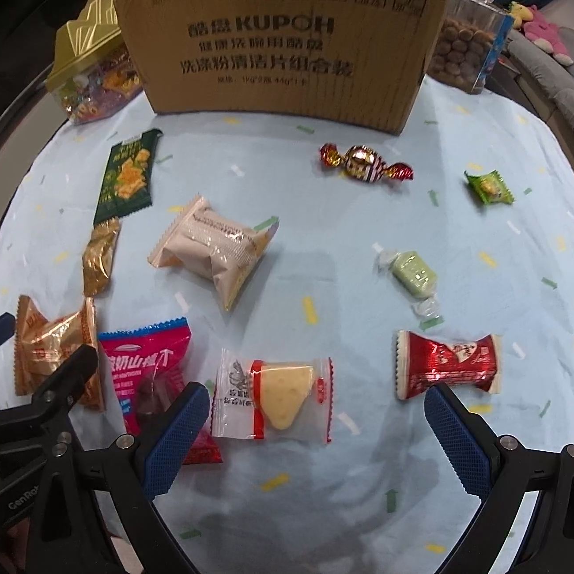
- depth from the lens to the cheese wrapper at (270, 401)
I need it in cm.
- 12.0 cm.
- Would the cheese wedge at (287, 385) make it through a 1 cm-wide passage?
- No.
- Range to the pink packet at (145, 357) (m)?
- 0.104 m.
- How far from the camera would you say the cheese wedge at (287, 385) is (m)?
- 0.122 m.
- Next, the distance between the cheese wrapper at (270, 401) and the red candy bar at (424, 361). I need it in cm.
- 7.6 cm.
